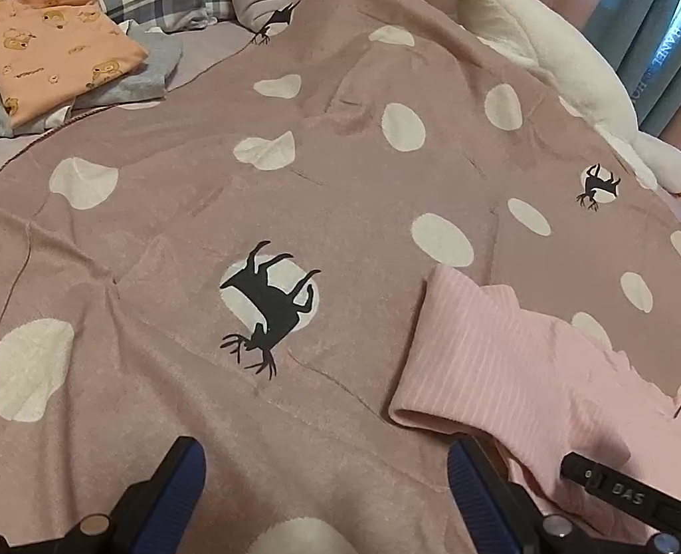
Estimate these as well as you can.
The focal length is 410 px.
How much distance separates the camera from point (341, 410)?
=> 23.2cm
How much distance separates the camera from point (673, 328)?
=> 45.8cm
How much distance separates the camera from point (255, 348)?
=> 24.3cm
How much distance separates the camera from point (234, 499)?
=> 17.4cm
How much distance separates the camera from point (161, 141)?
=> 36.7cm
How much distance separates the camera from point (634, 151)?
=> 69.9cm
